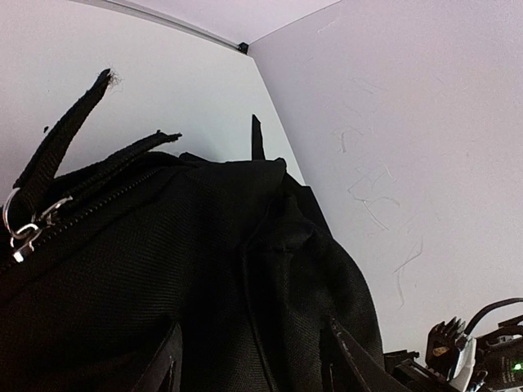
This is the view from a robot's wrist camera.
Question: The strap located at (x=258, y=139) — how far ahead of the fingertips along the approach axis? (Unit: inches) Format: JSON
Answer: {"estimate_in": 15.6}

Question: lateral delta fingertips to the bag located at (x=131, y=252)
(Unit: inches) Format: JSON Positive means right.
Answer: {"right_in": -1.7}

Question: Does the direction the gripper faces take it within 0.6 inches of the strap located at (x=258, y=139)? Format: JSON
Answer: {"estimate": false}

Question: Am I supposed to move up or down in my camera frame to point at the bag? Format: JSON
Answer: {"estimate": "up"}

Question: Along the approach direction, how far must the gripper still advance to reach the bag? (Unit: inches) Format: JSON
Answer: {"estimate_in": 0.3}

